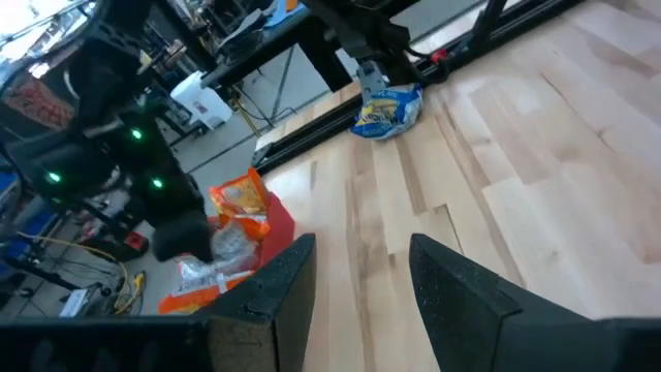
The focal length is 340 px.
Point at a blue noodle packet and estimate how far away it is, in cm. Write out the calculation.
Pixel: (394, 106)
Edge pixels: (357, 123), (421, 101)
Size in the image = sqrt((421 - 357)^2 + (123 - 101)^2) = 68 px
Physical size ≈ 11.4 cm
Distance from the camera = focal length * physical size / size in the image = 340 * 11.4 / 68 = 57.0 cm
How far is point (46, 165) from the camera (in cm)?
31.6
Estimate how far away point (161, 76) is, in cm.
438.4
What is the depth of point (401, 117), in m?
0.56
